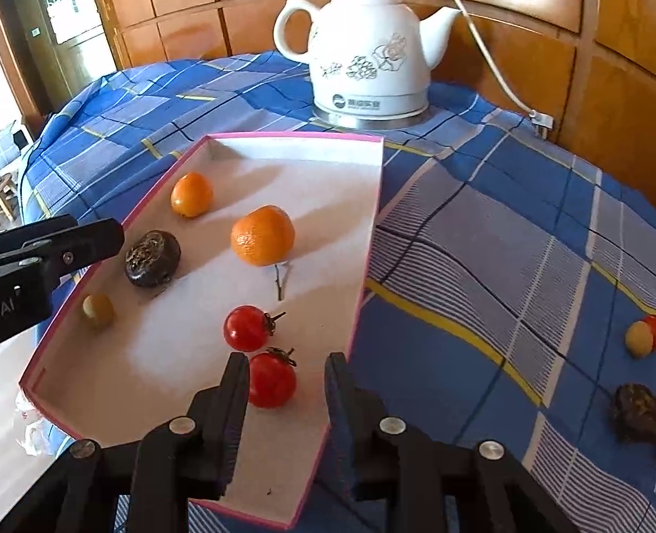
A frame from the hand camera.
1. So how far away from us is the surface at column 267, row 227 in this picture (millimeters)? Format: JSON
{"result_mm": 203}
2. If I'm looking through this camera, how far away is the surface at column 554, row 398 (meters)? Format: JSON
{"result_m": 0.157}
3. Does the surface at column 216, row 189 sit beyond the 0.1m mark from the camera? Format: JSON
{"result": true}
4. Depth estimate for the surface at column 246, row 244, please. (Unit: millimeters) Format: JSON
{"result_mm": 204}
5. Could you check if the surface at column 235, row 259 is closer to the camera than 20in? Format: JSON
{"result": true}
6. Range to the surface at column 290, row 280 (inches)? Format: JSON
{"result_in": 8.5}
